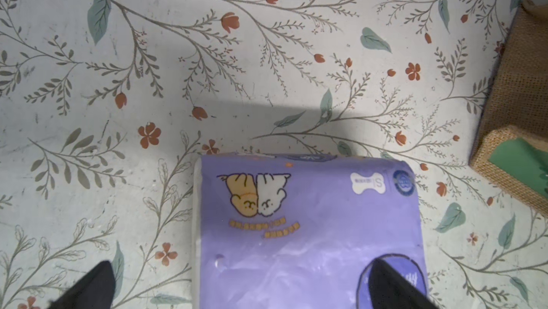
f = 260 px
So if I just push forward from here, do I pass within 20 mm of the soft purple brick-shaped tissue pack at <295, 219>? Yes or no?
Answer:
No
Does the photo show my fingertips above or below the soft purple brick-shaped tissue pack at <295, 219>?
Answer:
Below
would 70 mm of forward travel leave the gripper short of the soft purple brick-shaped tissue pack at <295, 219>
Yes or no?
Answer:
No
